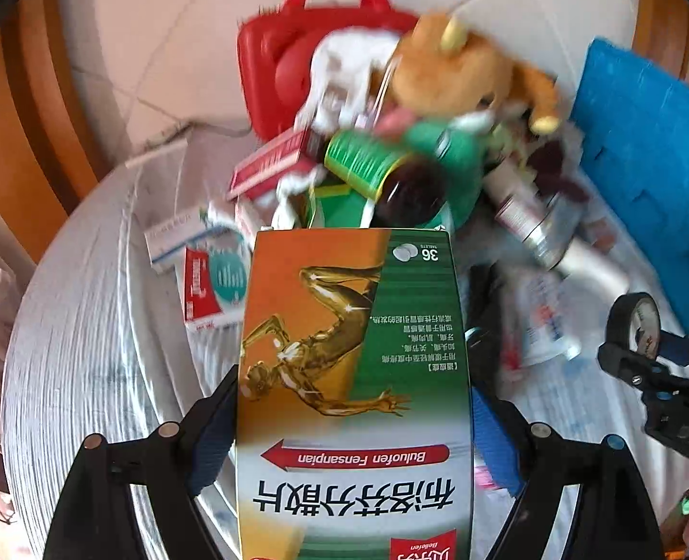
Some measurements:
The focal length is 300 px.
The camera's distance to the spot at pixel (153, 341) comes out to 222 millimetres.
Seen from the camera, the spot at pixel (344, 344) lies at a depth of 93 millimetres.
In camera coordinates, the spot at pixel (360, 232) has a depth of 113 millimetres.
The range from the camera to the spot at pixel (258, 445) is 78 millimetres.
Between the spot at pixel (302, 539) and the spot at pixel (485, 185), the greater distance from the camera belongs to the spot at pixel (485, 185).
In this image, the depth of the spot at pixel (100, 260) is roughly 293 millimetres.
